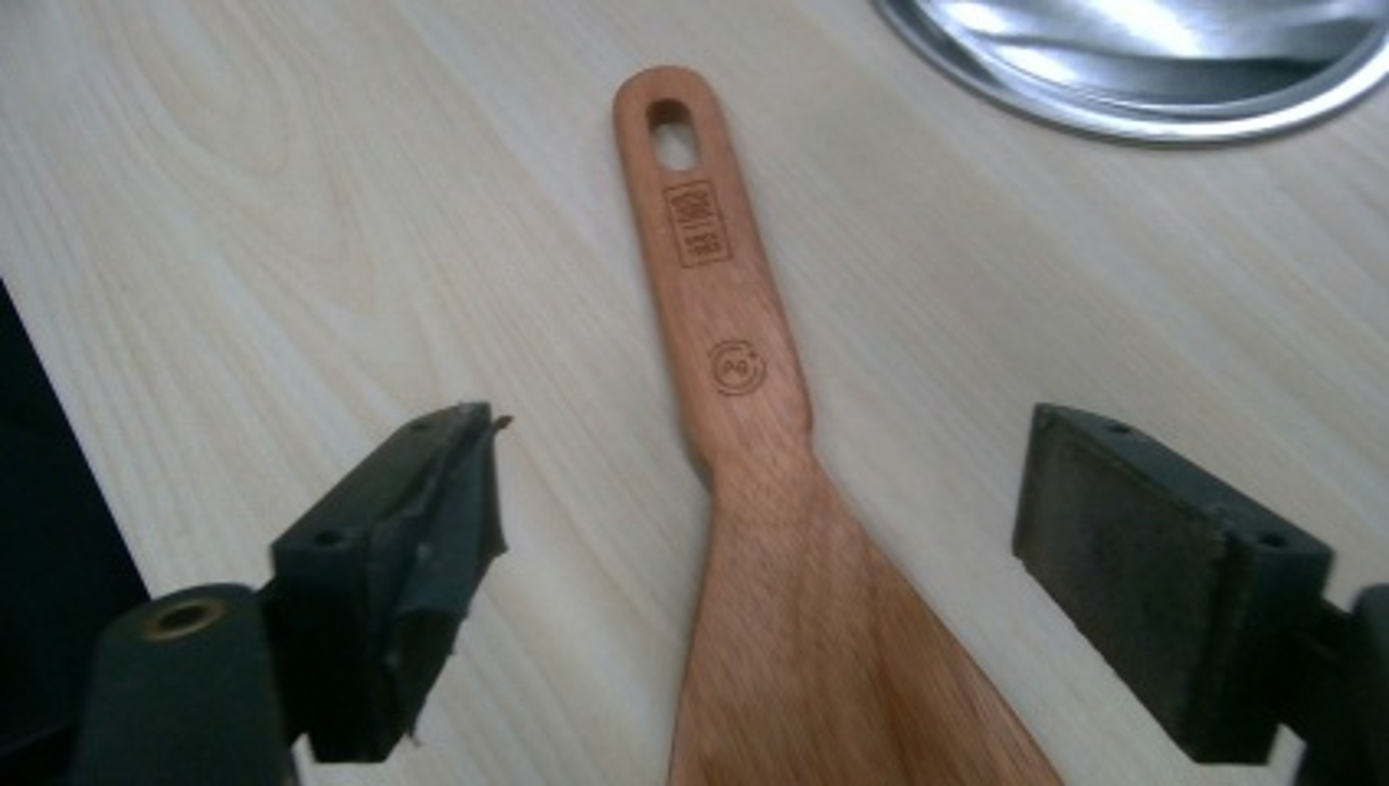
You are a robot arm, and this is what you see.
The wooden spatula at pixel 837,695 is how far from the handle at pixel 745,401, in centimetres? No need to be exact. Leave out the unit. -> 5
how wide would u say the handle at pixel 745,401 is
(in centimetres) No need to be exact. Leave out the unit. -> 2
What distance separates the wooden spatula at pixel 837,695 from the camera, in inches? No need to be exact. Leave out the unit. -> 5
